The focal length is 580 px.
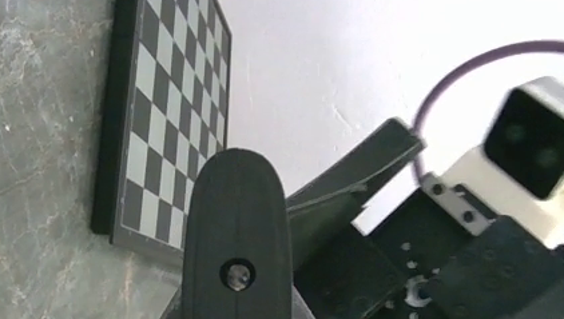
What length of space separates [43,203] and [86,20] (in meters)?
0.14

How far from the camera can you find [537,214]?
10.64 inches

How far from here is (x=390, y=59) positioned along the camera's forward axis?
763mm

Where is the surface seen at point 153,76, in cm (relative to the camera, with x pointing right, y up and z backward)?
(-10.5, 6.6, -47.0)

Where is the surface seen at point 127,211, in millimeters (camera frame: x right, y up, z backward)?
(-114, -38, -418)

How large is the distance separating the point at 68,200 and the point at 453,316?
250 mm

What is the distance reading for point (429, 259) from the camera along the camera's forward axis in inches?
10.87

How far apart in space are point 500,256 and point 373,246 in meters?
0.06

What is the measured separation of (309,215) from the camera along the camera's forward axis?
24.7 centimetres

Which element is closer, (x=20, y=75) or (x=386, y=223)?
(x=386, y=223)

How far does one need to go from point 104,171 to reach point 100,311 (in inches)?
4.15

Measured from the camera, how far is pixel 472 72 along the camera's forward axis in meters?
0.76

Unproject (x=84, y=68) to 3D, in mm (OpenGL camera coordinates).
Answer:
(-136, 62, -398)

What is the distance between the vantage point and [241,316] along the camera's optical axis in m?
0.07

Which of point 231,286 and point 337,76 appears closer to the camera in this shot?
point 231,286

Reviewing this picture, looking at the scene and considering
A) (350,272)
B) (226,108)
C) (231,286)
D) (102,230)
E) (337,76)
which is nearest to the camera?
(231,286)

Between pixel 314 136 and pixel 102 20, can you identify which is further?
pixel 314 136

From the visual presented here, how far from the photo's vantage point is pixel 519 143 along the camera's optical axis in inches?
10.75

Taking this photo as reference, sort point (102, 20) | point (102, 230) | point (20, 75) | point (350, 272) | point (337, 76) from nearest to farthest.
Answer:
point (350, 272), point (20, 75), point (102, 230), point (102, 20), point (337, 76)

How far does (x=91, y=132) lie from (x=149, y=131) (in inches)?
2.44

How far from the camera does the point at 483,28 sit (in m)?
0.74

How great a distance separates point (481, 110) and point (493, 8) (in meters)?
0.12

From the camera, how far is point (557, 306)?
0.22 m
